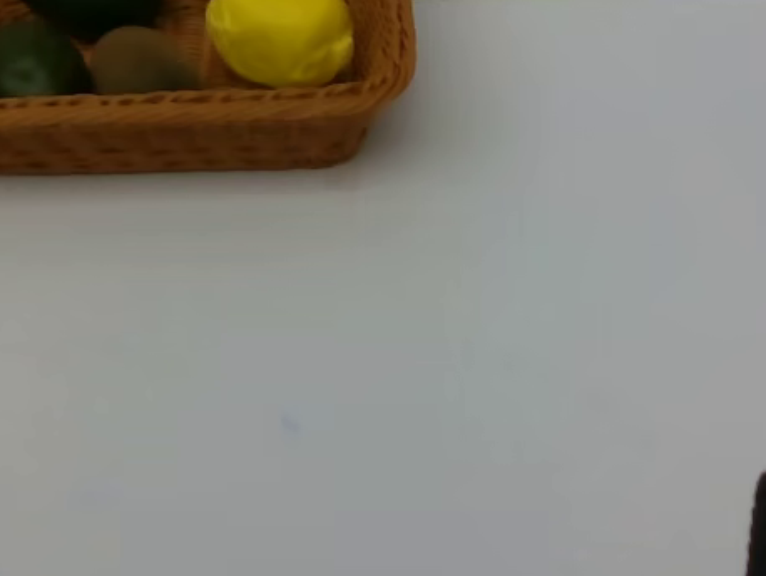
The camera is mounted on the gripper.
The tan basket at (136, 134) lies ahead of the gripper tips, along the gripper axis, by 0.418 m.
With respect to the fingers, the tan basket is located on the left.
